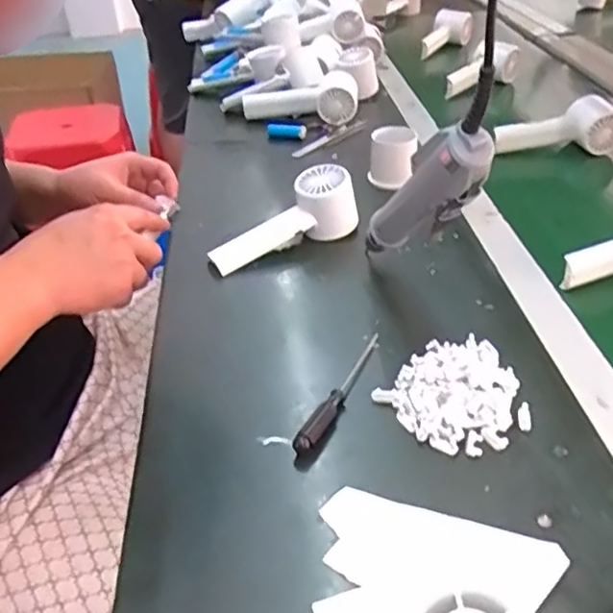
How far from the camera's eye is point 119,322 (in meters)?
0.81

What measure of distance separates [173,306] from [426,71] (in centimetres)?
86.5

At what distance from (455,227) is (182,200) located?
11.99 inches

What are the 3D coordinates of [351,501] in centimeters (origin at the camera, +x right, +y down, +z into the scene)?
(2.7, 11.7, 38.9)

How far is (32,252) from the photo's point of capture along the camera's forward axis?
0.54 m

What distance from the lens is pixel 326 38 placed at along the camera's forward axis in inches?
42.65

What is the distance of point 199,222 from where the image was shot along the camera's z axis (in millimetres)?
718

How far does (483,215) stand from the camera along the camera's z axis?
2.159 feet

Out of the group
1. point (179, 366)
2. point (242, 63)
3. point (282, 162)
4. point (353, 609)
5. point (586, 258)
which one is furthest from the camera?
point (242, 63)

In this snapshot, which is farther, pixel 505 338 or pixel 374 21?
pixel 374 21

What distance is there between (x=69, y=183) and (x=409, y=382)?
0.48m

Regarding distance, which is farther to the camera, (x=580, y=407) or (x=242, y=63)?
(x=242, y=63)

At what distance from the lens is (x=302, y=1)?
42.94 inches

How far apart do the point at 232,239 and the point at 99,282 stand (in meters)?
0.13

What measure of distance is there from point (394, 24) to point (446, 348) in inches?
47.35

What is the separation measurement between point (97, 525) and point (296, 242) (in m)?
0.32

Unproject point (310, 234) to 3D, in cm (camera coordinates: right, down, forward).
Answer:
(0.4, -7.1, 64.1)

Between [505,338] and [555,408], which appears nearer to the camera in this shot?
[555,408]

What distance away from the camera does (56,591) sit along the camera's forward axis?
1.782ft

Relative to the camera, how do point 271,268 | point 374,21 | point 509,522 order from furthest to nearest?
point 374,21, point 271,268, point 509,522

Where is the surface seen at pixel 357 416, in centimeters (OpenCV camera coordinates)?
(3.6, 7.7, 45.5)

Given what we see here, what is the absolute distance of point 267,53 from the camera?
103.4 centimetres

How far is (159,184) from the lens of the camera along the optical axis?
28.72 inches
